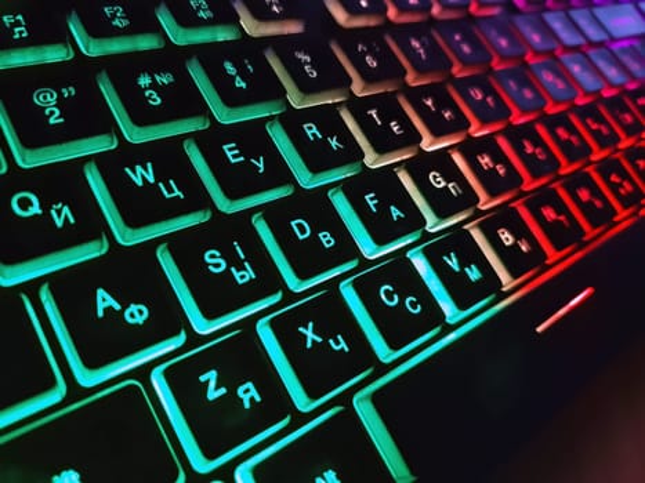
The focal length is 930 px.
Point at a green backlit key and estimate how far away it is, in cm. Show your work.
Pixel: (112, 316)
Edge pixels: (53, 324), (177, 307)
Size in pixels = sqrt((177 - 53)**2 + (324 - 307)**2) = 125 px
Real size ~ 1.5 cm
Distance from the camera = focal length * real size / size in pixels = 930 * 1.5 / 125 = 11.2 cm
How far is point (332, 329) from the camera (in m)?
0.125
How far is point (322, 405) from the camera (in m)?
0.120
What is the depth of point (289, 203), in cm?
13.0
